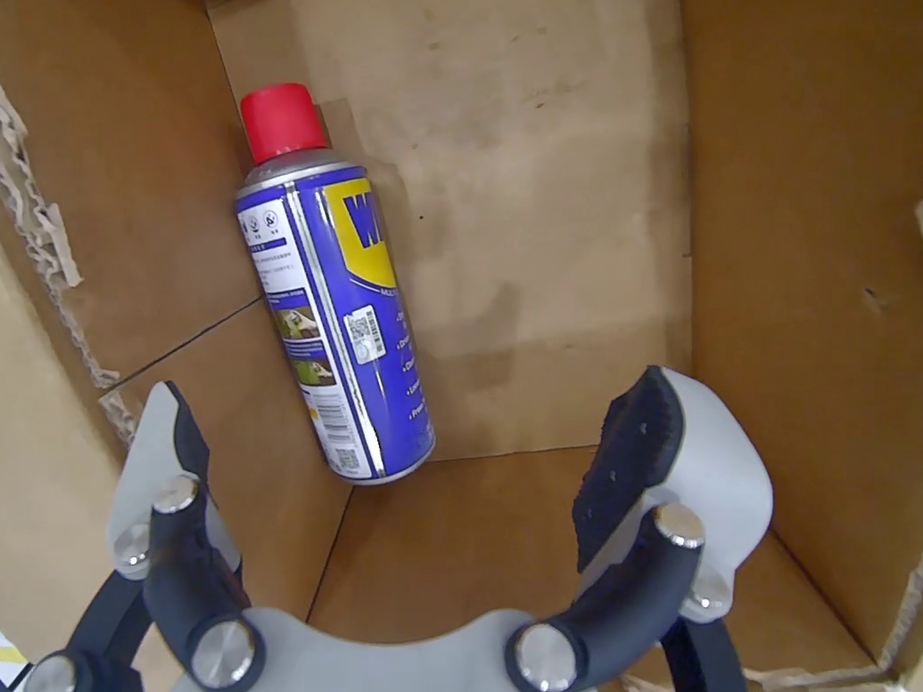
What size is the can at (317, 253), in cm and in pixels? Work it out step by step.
Real size ≈ 19.3 cm
Edges: (272, 86), (381, 483)
Size in pixels = √((381 − 272)² + (483 − 86)²) = 412 px
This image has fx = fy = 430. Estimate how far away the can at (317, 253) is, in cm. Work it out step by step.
Distance = focal length × real size ÷ size in pixels = 430 × 19.3 ÷ 412 = 20.1 cm
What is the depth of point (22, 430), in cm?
12.2
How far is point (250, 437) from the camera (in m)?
0.19
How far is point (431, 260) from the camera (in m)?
0.24
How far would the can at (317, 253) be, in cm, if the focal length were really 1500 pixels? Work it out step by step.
Distance = focal length × real size ÷ size in pixels = 1500 × 19.3 ÷ 412 = 70.3 cm
